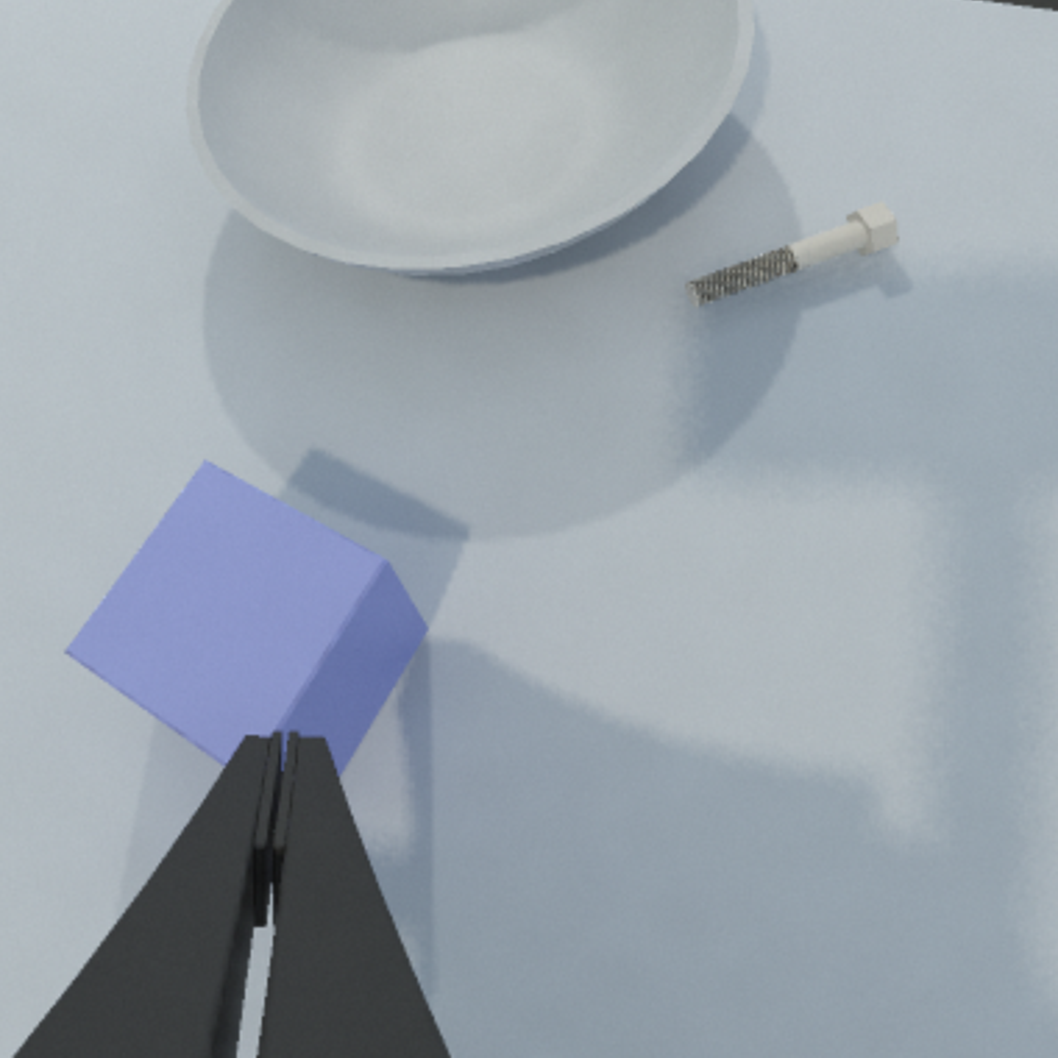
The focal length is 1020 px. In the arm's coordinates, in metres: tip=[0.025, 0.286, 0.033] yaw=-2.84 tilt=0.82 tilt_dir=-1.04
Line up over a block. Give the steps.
Block: at (251, 625)
Where the gripper would land if it went straight down: (368, 816)
Offset right in the image ~ -0.012 m
Offset up in the image ~ 0.023 m
Image right, in the arm's axes = (cos(yaw), sin(yaw)) = (cos(-2.84), sin(-2.84)) = (-0.955, -0.297)
Image up, in the arm's axes = (-sin(yaw), cos(yaw)) = (0.297, -0.955)
Move = offset right * image right + offset up * image up = -0.012 * (-0.955, -0.297) + 0.023 * (0.297, -0.955) = (0.018, -0.018) m
New position = tip + move = (0.025, 0.286) + (0.018, -0.018) = (0.043, 0.268) m
Distance to move = sqrt(0.018**2 + (-0.018)**2) = 0.025 m
Lined up before the move (within 0.02 m)? 0.025 >= 0.02, so no
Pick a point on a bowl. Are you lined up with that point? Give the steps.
Bowl: at (469, 65)
Where the gripper would land if it went straight down: (368, 816)
Offset right in the image ~ 0.023 m
Offset up in the image ~ 0.179 m
Image right, in the arm's axes = (cos(yaw), sin(yaw)) = (cos(-2.84), sin(-2.84)) = (-0.955, -0.297)
Image up, in the arm's axes = (-sin(yaw), cos(yaw)) = (0.297, -0.955)
Move = offset right * image right + offset up * image up = 0.023 * (-0.955, -0.297) + 0.179 * (0.297, -0.955) = (0.031, -0.178) m
New position = tip + move = (0.025, 0.286) + (0.031, -0.178) = (0.056, 0.108) m
Distance to move = sqrt(0.031**2 + (-0.178)**2) = 0.181 m
Lined up (within 0.02 m)? 0.181 >= 0.02, so no
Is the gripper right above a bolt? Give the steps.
Bolt: at (800, 254)
Where the gripper would land if it went straight down: (368, 816)
Offset right in the image ~ 0.091 m
Offset up in the image ~ 0.106 m
Image right, in the arm's axes = (cos(yaw), sin(yaw)) = (cos(-2.84), sin(-2.84)) = (-0.955, -0.297)
Image up, in the arm's axes = (-sin(yaw), cos(yaw)) = (0.297, -0.955)
Move = offset right * image right + offset up * image up = 0.091 * (-0.955, -0.297) + 0.106 * (0.297, -0.955) = (-0.055, -0.128) m
New position = tip + move = (0.025, 0.286) + (-0.055, -0.128) = (-0.030, 0.158) m
Distance to move = sqrt((-0.055)**2 + (-0.128)**2) = 0.139 m
Lined up (within 0.02 m)? 0.139 >= 0.02, so no
